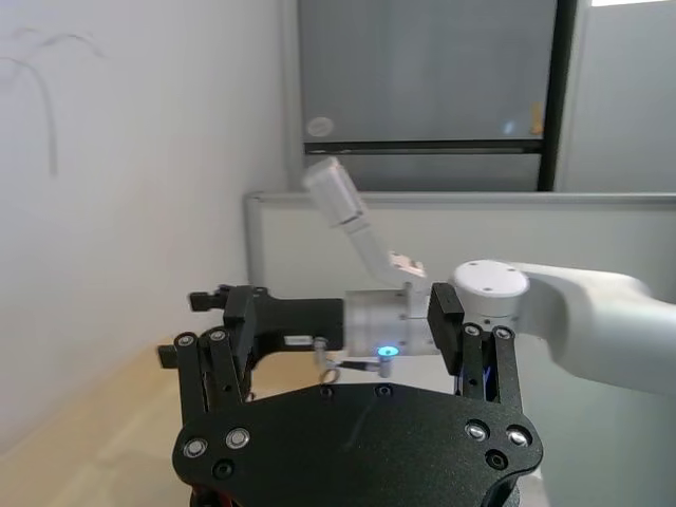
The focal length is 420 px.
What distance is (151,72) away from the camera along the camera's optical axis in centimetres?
58.5

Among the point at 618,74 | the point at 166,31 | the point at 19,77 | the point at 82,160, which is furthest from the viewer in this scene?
the point at 618,74

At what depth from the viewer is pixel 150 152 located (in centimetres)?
58.9

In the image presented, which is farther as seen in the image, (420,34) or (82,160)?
(420,34)

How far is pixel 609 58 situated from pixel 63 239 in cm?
112.0

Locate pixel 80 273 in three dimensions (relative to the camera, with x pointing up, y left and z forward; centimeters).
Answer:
(-1.7, 29.7, 47.6)

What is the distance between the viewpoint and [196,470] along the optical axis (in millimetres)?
93

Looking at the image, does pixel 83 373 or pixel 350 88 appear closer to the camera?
pixel 83 373

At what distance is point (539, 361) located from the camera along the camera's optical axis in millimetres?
812

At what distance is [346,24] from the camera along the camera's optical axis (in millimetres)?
1031

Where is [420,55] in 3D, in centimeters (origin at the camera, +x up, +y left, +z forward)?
(50.0, -20.3, 102.1)

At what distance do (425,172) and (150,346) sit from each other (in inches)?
31.82

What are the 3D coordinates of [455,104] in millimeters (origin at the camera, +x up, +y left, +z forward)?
(387, -293, 1039)

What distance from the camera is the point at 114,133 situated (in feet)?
1.708

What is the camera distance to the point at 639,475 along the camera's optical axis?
0.833 m

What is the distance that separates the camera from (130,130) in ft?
1.804

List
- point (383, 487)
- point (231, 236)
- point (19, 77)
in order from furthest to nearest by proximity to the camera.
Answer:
point (231, 236), point (19, 77), point (383, 487)

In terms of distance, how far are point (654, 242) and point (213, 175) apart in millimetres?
814

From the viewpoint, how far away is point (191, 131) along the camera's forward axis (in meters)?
0.691

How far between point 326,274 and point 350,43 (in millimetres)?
592

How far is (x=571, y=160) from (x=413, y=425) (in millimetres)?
1097

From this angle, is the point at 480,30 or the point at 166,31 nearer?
the point at 166,31

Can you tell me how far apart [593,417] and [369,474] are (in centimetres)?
92.6
